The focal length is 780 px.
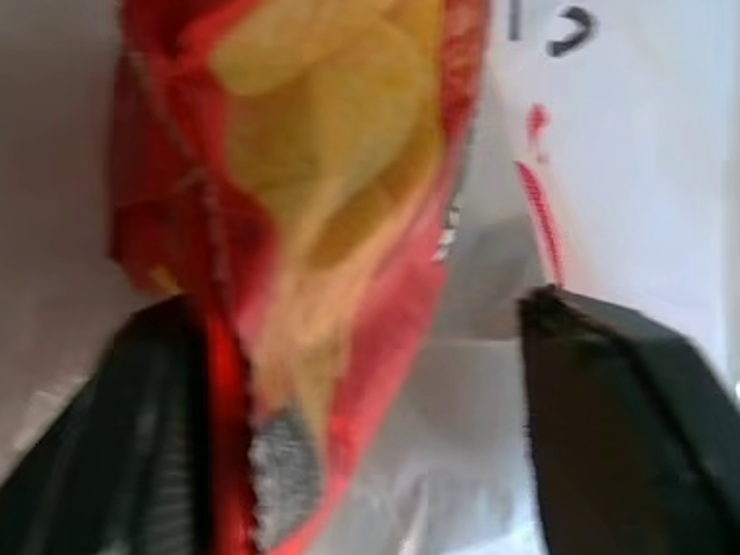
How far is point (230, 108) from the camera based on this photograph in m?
0.073

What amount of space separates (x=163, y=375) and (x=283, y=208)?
0.065ft

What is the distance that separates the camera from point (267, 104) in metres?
0.074

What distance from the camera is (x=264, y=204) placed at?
0.244 feet

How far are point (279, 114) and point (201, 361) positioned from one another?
0.025 m

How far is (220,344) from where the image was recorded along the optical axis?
0.073 meters

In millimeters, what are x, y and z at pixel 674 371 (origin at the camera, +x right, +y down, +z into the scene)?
(29, 9, 77)

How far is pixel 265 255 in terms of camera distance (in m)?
0.075

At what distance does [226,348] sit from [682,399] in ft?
0.137

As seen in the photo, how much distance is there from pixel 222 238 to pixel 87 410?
0.020m

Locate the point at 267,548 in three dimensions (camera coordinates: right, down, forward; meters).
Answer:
(-0.011, 0.028, 0.081)

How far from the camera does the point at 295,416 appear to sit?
0.263 ft

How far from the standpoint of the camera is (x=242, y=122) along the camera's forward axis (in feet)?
0.241

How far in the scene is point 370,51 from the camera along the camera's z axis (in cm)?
7.8

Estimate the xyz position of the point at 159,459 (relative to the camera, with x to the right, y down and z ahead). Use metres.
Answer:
(-0.018, 0.016, 0.066)

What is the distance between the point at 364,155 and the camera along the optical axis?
0.080 metres
